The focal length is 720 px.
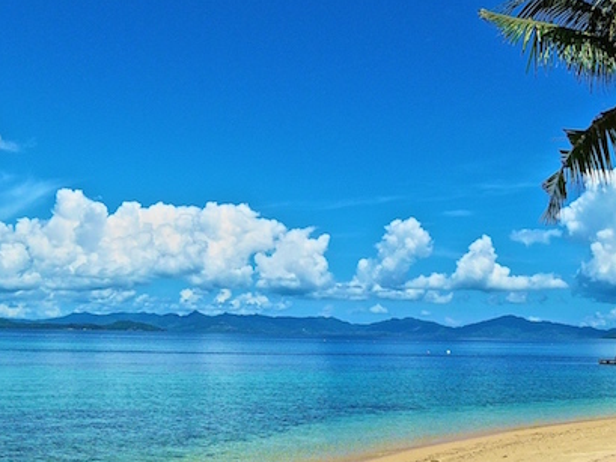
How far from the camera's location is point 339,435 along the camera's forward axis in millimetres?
29660

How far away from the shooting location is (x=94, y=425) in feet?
104

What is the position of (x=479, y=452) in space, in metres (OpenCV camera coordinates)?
(5.49, 7.08, 23.13)

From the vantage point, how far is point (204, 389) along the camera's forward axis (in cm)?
5284

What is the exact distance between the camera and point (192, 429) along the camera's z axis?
3071 cm

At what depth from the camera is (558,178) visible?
12.3m

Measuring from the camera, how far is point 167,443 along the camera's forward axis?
26.8m

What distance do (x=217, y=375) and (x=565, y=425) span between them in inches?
1669

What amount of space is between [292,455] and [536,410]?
2180cm

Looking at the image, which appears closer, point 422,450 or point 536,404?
point 422,450

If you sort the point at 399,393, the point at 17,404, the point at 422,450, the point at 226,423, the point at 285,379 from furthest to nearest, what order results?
the point at 285,379, the point at 399,393, the point at 17,404, the point at 226,423, the point at 422,450

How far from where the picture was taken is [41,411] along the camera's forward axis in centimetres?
3691

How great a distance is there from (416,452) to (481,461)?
377cm

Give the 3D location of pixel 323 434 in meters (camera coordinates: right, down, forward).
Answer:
(0.62, 8.49, 30.09)

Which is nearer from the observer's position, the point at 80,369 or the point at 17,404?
the point at 17,404

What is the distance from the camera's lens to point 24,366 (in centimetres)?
7795

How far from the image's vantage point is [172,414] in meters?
36.3

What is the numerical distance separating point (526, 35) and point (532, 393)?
48148 mm

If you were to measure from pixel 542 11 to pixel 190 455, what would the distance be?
1831cm

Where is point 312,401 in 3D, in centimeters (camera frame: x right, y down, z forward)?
(27, 1075, 4551)

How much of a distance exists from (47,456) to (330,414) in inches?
689

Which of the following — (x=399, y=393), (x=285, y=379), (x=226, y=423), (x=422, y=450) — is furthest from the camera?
(x=285, y=379)
